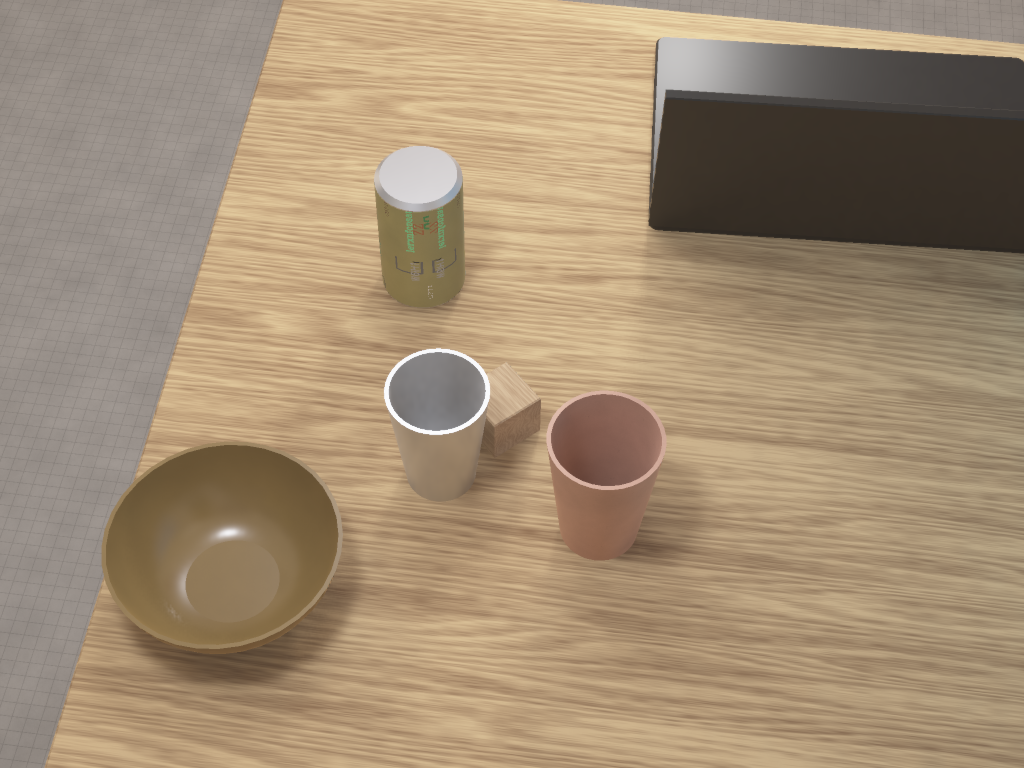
**From where this photo was taken, how far away is the cube @ (509, 411), in meters?**
1.25

**the depth at the spot at pixel (131, 565), in meters?**
1.18

**What's the distance to the bowl @ (222, 547) from the camera position, in meters?**
1.22

**Where along the depth axis is the cup @ (438, 405), counting from the camera, in meters?**
1.24

**Between the cup @ (438, 405) and the bowl @ (222, 547), how far is it, in meters?**
0.18

**What depth does the camera see the spot at pixel (895, 185) at, in meters?**
1.30

**Taking depth into account, what's the distance between the cube @ (509, 411) and the spot at pixel (950, 154), in meters?**
0.37

**Work out how far the spot at pixel (415, 403) is from the camera's viewpoint. I need it in meters.**
1.23

